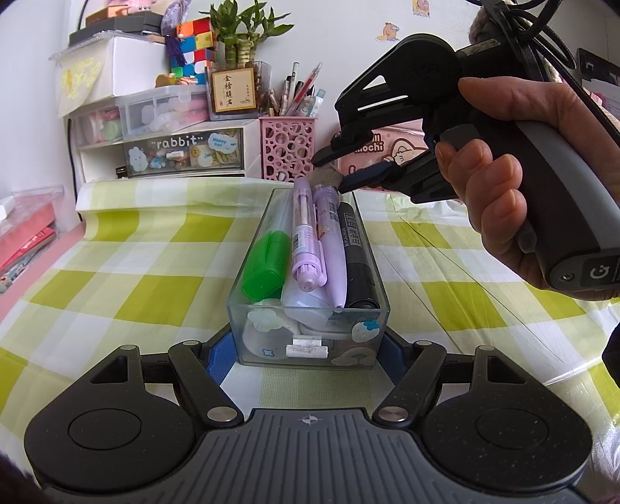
Check which of the spot at (324, 125) and the spot at (317, 254) is farther from the camera.
Options: the spot at (324, 125) | the spot at (317, 254)
the spot at (324, 125)
Is the spot at (250, 141) or is the spot at (478, 308) the farther one from the camera?
Options: the spot at (250, 141) | the spot at (478, 308)
the spot at (250, 141)
distance the spot at (324, 125) and the spot at (317, 254)
Options: 329 millimeters | 1470 millimeters | 696 millimeters
329 millimeters
What's the range from the camera to the spot at (372, 232)?
Options: 155 millimeters | 277 millimeters
277 millimeters
